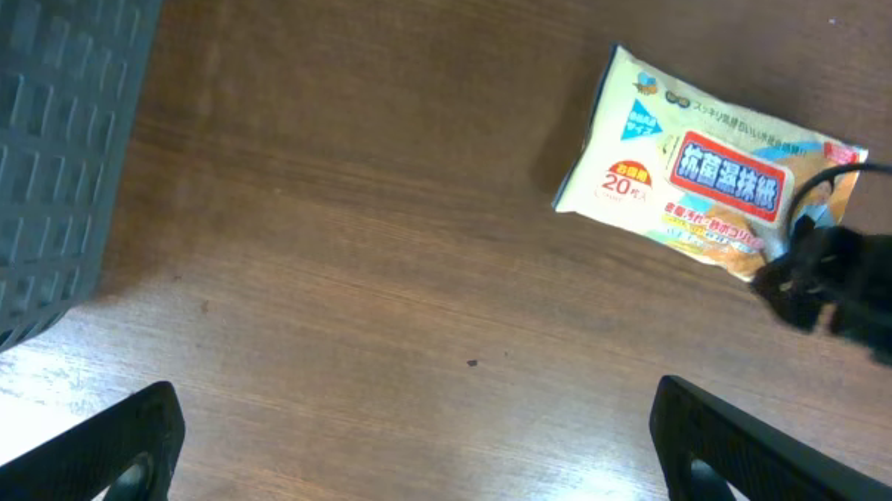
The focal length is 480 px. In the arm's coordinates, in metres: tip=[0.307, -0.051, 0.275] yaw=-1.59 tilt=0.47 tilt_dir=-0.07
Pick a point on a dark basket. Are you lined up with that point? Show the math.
Dark basket: at (50, 27)
Spot straight below the gripper: (408, 282)
Error right in the picture ≈ -0.188 m
Error up in the picture ≈ 0.140 m
Picture right, in the arm's axes = (cos(yaw), sin(yaw)) = (cos(-1.59), sin(-1.59)) = (-0.019, -1.000)
Picture up, in the arm's axes = (-sin(yaw), cos(yaw)) = (1.000, -0.019)
Move = error right × picture right + error up × picture up = -0.188 × (-0.019, -1.000) + 0.140 × (1.000, -0.019) = (0.144, 0.185) m
New position = tip + move = (0.307, -0.051) + (0.144, 0.185) = (0.451, 0.134) m
Distance to move = √(0.144² + 0.185²) = 0.234 m
Lined up (within 0.02 m)? 0.234 ≥ 0.02, so no
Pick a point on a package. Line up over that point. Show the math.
Package: at (693, 167)
Spot straight below the gripper: (408, 282)
Error right in the picture ≈ 0.209 m
Error up in the picture ≈ 0.090 m
Picture right, in the arm's axes = (cos(yaw), sin(yaw)) = (cos(-1.59), sin(-1.59)) = (-0.019, -1.000)
Picture up, in the arm's axes = (-sin(yaw), cos(yaw)) = (1.000, -0.019)
Move = error right × picture right + error up × picture up = 0.209 × (-0.019, -1.000) + 0.090 × (1.000, -0.019) = (0.086, -0.211) m
New position = tip + move = (0.307, -0.051) + (0.086, -0.211) = (0.393, -0.262) m
Distance to move = √(0.086² + (-0.211)²) = 0.228 m
Lined up to begin with (within 0.02 m)? 0.228 ≥ 0.02, so no
